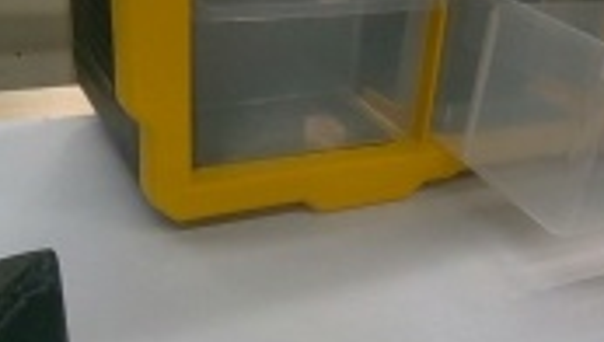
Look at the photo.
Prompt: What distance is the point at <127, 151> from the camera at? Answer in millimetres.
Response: 345

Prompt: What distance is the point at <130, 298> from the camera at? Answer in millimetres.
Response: 280

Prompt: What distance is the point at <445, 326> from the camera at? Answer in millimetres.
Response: 278

